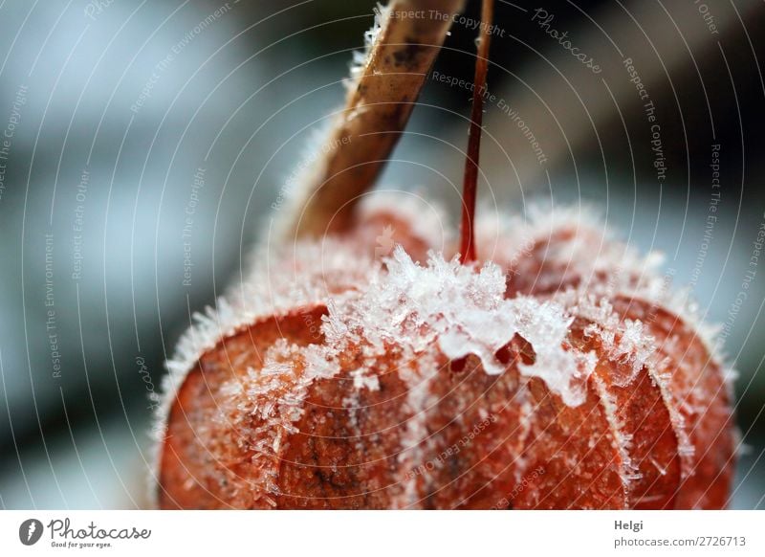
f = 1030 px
Input: Tell me how far into the scene the dried physalis husk at (436, 421) sits, measured from the camera. Answer in centimetres. Roughly is fine.
Output: About 7 cm
